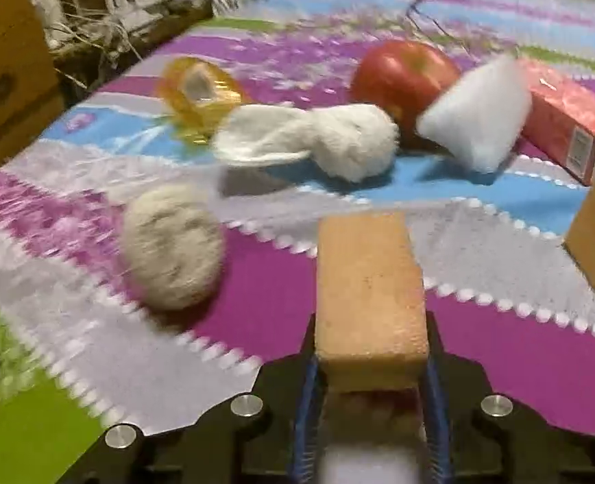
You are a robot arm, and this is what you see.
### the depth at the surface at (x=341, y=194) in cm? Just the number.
21.6

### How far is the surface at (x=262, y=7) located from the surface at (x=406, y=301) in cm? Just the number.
61.0

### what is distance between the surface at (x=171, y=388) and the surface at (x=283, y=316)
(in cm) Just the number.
5.1

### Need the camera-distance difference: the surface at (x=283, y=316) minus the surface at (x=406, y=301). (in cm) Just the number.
5.9

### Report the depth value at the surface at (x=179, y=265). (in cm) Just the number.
15.9

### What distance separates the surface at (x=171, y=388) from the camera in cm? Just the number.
14.3

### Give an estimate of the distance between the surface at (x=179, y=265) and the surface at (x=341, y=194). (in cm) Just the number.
9.5

